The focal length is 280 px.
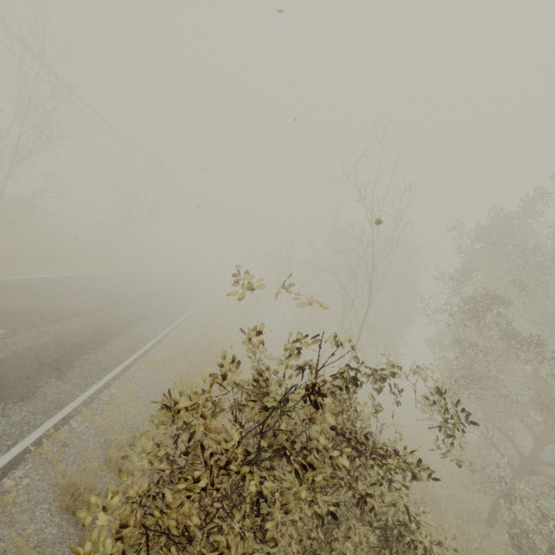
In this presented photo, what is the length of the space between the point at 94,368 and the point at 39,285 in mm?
7400

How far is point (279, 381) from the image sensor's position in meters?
3.39

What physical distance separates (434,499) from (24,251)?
25.8 metres

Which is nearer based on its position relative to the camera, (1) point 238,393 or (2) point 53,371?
(1) point 238,393

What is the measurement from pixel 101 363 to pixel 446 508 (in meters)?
15.3

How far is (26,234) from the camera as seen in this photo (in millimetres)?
21062

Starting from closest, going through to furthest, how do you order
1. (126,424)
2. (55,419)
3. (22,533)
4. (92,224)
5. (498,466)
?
(22,533), (55,419), (126,424), (498,466), (92,224)

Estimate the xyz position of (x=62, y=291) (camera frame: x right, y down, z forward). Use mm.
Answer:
(-11130, 742, 14391)

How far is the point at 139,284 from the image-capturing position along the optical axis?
22.9 metres

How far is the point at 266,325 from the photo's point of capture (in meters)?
32.1

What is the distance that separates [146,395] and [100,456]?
123 inches

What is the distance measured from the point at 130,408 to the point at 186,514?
659 cm

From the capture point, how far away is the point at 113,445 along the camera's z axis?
6863 millimetres

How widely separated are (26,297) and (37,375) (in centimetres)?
593

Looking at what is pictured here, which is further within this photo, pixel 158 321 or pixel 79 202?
pixel 79 202

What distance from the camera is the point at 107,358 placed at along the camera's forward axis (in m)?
10.7

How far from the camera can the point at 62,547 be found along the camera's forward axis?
489 centimetres

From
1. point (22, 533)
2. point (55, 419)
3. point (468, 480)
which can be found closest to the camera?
point (22, 533)

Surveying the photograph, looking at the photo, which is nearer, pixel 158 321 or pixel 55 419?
pixel 55 419

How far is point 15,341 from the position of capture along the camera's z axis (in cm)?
898

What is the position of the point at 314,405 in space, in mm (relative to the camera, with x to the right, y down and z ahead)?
(346, 1202, 2607)

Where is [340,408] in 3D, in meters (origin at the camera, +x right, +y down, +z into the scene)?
(0.61, 1.27, 2.69)
